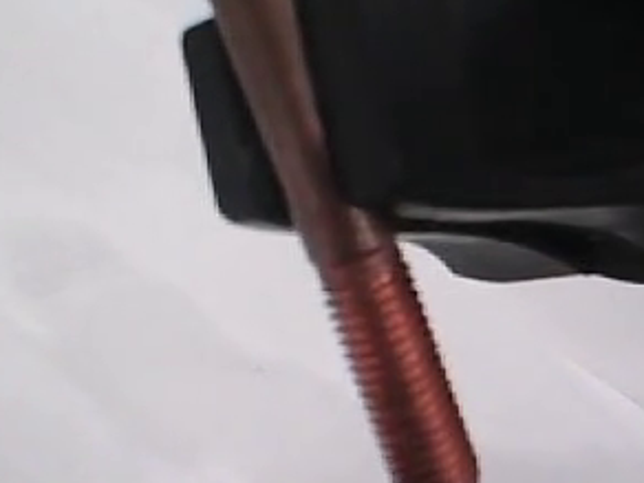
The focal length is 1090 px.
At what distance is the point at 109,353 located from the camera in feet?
1.313

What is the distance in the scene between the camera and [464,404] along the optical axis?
21.10 inches

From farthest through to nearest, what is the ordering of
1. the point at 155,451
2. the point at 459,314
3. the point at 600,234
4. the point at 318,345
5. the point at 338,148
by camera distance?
the point at 459,314
the point at 318,345
the point at 155,451
the point at 600,234
the point at 338,148

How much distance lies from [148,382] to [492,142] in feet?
0.958

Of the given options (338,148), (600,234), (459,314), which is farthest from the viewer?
(459,314)

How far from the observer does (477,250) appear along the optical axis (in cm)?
16.1

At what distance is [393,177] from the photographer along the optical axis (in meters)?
0.120

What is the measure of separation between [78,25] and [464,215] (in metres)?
0.572

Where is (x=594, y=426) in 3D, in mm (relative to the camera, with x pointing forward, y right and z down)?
(608, 154, 105)

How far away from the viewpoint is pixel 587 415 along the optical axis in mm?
618

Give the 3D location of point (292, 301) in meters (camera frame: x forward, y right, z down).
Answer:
(0.521, -0.014, 0.029)

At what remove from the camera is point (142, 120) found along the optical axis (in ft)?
1.962

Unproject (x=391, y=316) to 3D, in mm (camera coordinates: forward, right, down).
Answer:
(119, 8, 8)

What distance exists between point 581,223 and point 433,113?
0.028 metres

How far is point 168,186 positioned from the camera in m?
0.548

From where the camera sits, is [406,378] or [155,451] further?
[155,451]

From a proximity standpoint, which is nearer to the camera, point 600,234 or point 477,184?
point 477,184

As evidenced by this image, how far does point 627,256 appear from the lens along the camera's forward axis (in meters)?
0.156

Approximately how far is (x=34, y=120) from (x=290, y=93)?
432mm

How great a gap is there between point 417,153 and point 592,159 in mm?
24

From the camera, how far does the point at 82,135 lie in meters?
0.540

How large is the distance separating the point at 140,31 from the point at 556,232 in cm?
59.7

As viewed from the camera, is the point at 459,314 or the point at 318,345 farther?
the point at 459,314
